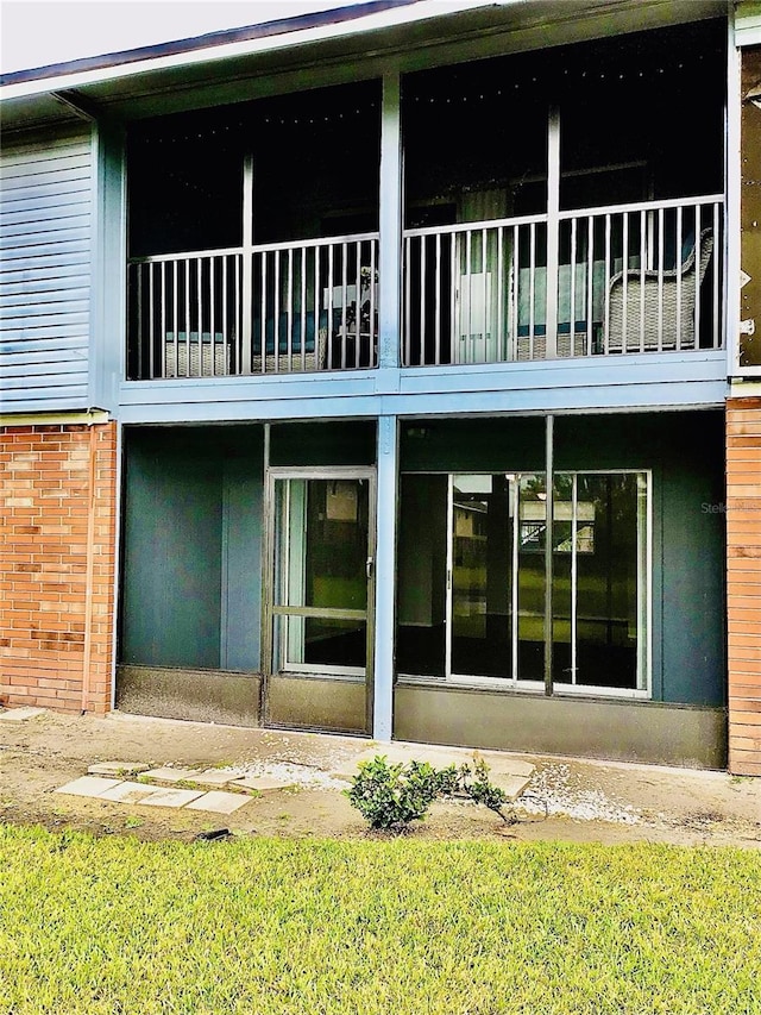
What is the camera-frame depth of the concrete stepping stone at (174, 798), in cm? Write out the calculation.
Opposite edges: (138, 803), (203, 794)
Real size across the view ≈ 40.9 cm
Size in pixels = √((203 − 138)² + (803 − 794)²) = 66 px
Focal length ≈ 820 px
Distance = focal length × real size ÷ size in pixels = 820 × 40.9 ÷ 66 = 508.2 cm
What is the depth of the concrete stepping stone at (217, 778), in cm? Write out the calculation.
Opposite edges: (191, 777), (237, 779)
Real size across the view ≈ 30.9 cm
Size in pixels = √((237 − 191)² + (779 − 777)²) = 46 px
Distance = focal length × real size ÷ size in pixels = 820 × 30.9 ÷ 46 = 550.8 cm
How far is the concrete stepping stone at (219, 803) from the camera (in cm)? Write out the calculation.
Opposite edges: (185, 807), (253, 798)
Real size across the view ≈ 41.9 cm
Size in pixels = √((253 − 185)² + (807 − 798)²) = 69 px
Distance = focal length × real size ÷ size in pixels = 820 × 41.9 ÷ 69 = 497.9 cm
